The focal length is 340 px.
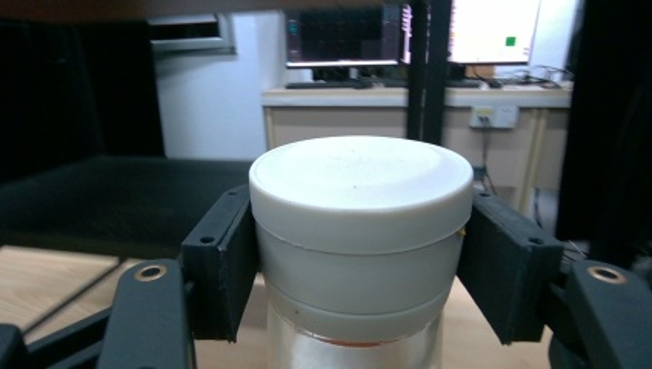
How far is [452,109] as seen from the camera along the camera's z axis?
1272mm

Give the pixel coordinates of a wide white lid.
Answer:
[362,188]

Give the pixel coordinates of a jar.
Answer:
[362,254]

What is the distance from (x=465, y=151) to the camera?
1321 mm
